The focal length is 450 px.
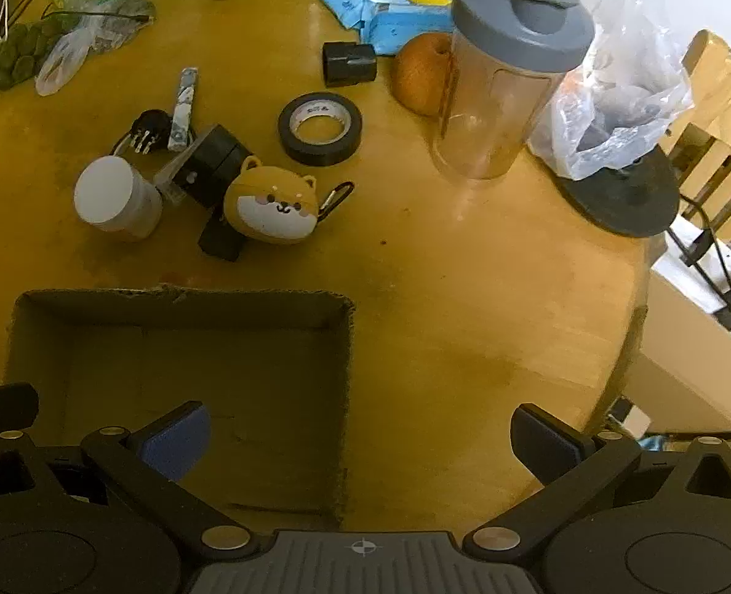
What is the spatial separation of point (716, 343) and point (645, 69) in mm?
308

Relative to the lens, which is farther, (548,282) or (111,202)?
(548,282)

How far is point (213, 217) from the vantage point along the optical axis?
34.2cm

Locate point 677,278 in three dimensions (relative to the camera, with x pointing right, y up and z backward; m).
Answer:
(0.337, 0.020, -0.416)

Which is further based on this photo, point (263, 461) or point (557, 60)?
point (263, 461)

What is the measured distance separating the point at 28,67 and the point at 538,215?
0.601 m

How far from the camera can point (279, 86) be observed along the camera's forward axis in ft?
1.348

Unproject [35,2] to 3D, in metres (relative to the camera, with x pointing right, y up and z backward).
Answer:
(-0.532, 0.476, -0.484)

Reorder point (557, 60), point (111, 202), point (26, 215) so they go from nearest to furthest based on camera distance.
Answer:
point (557, 60)
point (111, 202)
point (26, 215)

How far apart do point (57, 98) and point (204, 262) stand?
0.307m

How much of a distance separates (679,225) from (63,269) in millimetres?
697

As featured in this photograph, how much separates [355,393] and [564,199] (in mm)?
250

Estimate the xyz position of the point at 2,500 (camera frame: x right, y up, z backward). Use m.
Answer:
(-0.055, -0.031, -0.049)

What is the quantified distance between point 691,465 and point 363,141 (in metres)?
0.370

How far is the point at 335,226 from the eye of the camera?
361 millimetres

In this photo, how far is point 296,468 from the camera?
29.3cm

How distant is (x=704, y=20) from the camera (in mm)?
414

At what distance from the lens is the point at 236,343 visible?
31.9cm

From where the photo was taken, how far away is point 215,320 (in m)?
0.302

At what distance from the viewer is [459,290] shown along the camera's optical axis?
348 mm

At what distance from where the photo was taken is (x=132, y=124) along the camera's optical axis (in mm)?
391

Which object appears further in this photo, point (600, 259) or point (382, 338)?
point (600, 259)

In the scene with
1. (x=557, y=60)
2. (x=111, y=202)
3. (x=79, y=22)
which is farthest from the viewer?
(x=79, y=22)
